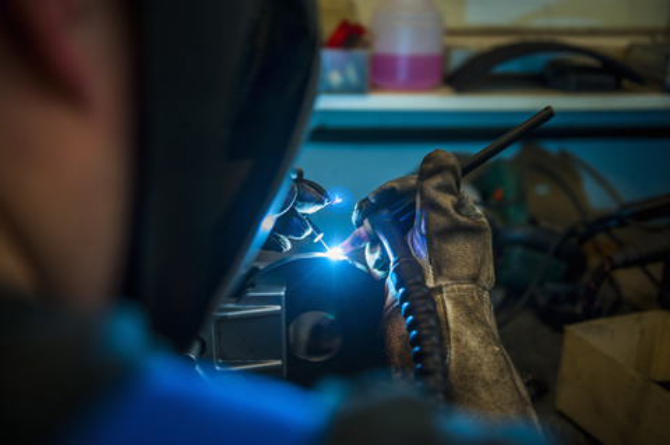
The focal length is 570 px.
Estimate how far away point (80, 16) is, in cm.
27.9
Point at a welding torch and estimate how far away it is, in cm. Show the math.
Pixel: (415, 279)
Opposite edges: (420, 382), (543, 109)
Size in pixels = √((543 - 420)² + (382 - 109)²) = 299 px
True size ≈ 23.4 cm
Depth = focal length · true size / size in pixels = 570 · 23.4 / 299 = 44.6 cm
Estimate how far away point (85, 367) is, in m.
0.24
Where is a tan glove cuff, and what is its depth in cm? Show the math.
Pixel: (479, 356)
Opposite edges: (450, 285), (505, 419)
Size in pixels = √((505 - 450)² + (419 - 285)²) = 145 px
True size ≈ 11.6 cm
Depth = focal length · true size / size in pixels = 570 · 11.6 / 145 = 45.6 cm
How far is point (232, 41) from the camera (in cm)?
32.8
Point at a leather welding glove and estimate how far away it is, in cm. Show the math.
Pixel: (451, 289)
Opposite edges: (423, 161), (493, 420)
Size in pixels = √((493 - 423)² + (420 - 161)²) = 268 px
True size ≈ 23.2 cm
Depth = focal length · true size / size in pixels = 570 · 23.2 / 268 = 49.3 cm
